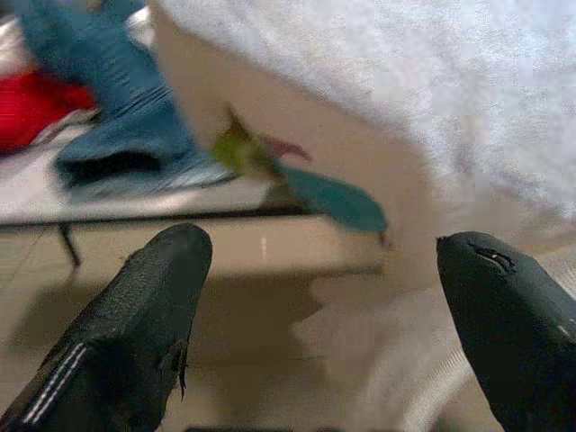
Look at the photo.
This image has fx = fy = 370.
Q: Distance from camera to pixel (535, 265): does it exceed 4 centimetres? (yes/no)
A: yes
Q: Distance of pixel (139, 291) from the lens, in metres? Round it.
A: 0.07 metres
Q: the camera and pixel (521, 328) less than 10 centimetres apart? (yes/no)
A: yes
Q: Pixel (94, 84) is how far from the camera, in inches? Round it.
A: 16 inches
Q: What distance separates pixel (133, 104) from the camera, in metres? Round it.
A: 0.41 metres
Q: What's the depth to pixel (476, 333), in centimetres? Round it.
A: 8 centimetres
